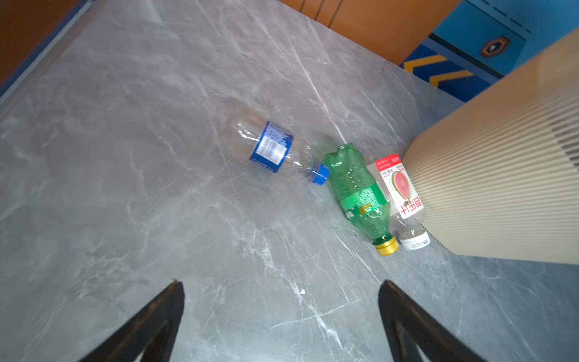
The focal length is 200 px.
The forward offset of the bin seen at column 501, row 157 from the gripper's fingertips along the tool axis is 15.9 centimeters.
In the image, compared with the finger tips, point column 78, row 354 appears lower.
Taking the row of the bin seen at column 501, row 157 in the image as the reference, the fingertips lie below it.
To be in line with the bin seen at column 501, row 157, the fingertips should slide 26.1 centimeters to the right.
